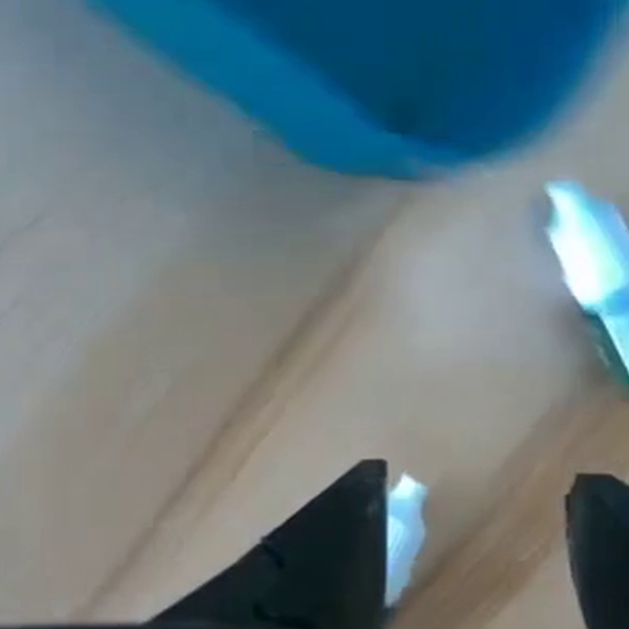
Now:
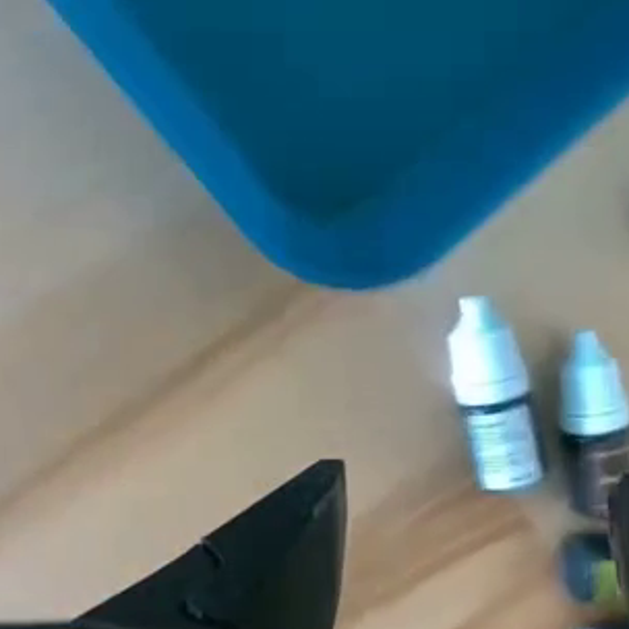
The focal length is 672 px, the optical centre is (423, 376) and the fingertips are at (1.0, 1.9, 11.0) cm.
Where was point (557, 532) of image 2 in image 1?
out of view
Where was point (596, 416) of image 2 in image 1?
out of view
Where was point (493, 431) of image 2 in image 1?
[625, 332]
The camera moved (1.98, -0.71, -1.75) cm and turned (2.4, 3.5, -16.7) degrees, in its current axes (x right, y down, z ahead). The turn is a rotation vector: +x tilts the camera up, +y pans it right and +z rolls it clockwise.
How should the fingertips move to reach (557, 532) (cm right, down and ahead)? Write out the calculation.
Same point in image 1: out of view, so can't triangulate
Estimated depth ≈ 19.5 cm
Right of the camera = (x − centre x) × depth ÷ focal length = (557 − 423) × 19.5 ÷ 672 = 3.9 cm
Down from the camera = (y − centre y) × depth ÷ focal length = (532 − 376) × 19.5 ÷ 672 = 4.5 cm
From the fingertips = (right, down, depth) − fingertips = (3.9, 4.5, 19.5) − (1.0, 1.9, 11.0) = (2.9, 2.6, 8.5) cm
Between the fingers? no
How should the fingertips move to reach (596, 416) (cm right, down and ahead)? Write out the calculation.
Same point in image 1: out of view, so can't triangulate
Estimated depth ≈ 17.2 cm
Right of the camera = (x − centre x) × depth ÷ focal length = (596 − 423) × 17.2 ÷ 672 = 4.4 cm
Down from the camera = (y − centre y) × depth ÷ focal length = (416 − 376) × 17.2 ÷ 672 = 1.0 cm
From the fingertips = (right, down, depth) − fingertips = (4.4, 1.0, 17.2) − (1.0, 1.9, 11.0) = (3.4, -0.9, 6.2) cm
Between the fingers? no
